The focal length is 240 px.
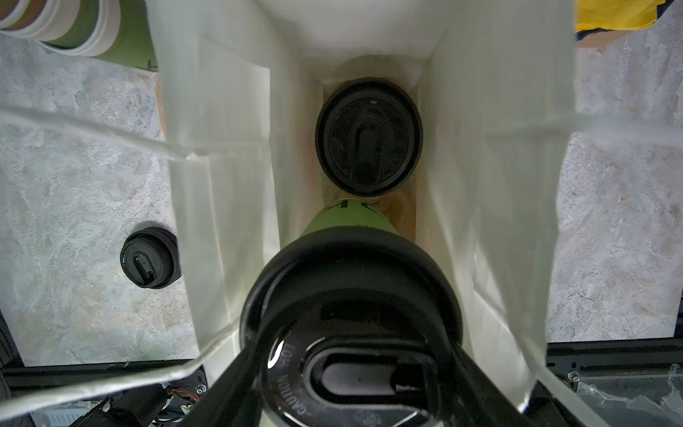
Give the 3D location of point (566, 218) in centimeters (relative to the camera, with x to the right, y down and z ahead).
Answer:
(29.7, 1.0, 33.2)

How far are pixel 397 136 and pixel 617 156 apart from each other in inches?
13.23

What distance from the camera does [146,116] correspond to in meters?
0.339

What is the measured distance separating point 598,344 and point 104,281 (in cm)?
79.9

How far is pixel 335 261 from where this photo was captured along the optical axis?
7.9 centimetres

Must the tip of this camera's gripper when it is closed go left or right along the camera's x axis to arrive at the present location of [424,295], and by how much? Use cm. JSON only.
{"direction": "right", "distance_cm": 2.5}

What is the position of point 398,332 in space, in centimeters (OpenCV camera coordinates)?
(1.4, 3.4, 7.1)

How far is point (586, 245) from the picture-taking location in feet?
1.111

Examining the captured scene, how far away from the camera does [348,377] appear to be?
0.240 feet

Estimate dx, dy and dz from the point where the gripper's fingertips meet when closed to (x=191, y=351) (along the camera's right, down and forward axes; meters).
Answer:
(-0.278, 0.180, 0.325)

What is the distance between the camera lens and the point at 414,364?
73 millimetres

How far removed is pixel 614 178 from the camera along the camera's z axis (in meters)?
0.317

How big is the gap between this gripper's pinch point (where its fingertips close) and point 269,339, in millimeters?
35

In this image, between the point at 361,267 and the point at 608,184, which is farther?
the point at 608,184

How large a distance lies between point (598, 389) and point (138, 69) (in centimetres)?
81.8

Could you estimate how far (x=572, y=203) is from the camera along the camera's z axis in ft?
1.074

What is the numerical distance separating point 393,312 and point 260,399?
0.146ft

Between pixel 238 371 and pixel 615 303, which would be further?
pixel 615 303

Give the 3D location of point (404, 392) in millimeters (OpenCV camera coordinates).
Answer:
(16, 52, 74)

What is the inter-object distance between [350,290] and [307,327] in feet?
0.056

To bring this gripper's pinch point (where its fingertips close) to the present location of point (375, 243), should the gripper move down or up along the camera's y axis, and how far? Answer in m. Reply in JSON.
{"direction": "up", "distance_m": 0.040}

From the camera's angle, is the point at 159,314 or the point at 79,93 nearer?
the point at 79,93

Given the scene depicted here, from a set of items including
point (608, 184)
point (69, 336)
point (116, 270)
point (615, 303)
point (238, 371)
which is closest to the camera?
point (238, 371)

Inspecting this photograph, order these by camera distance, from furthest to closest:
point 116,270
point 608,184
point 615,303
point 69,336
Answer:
point 69,336
point 116,270
point 615,303
point 608,184

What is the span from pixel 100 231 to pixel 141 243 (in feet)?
0.331

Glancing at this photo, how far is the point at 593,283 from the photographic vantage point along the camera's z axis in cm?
34.9

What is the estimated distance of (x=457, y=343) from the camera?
8.2cm
